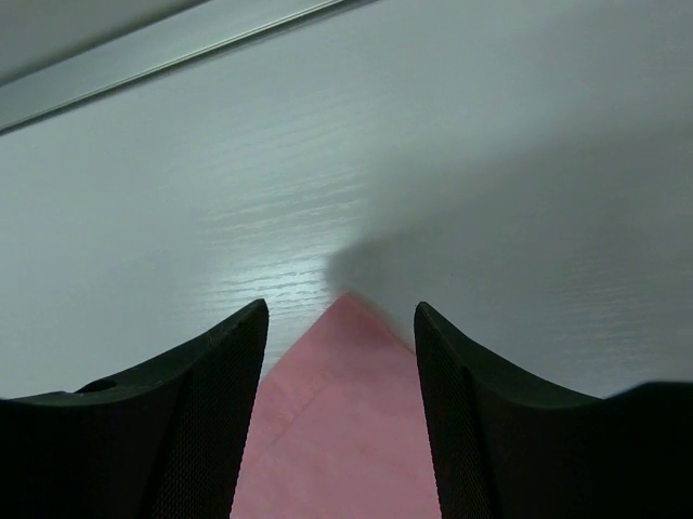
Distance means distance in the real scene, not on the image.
Point <321, 498> and point <676, 356> sit about 16.0 cm from each other.
As far as I can tell, point <676, 356> is 15.3 cm from the camera.
The segment joining point <547, 54> and point <139, 35> has a length of 17.3 cm.
In the real scene, point <473, 18> and point <242, 35> are separated by 9.3 cm, point to point.
The photo places point <242, 35> at a depth of 17.6 cm.
Measured from the camera, the farther of point <473, 18> and point <139, 35> is point <139, 35>.
Weighing point <547, 54> against point <321, 498> for camera distance, the nearer is point <547, 54>.
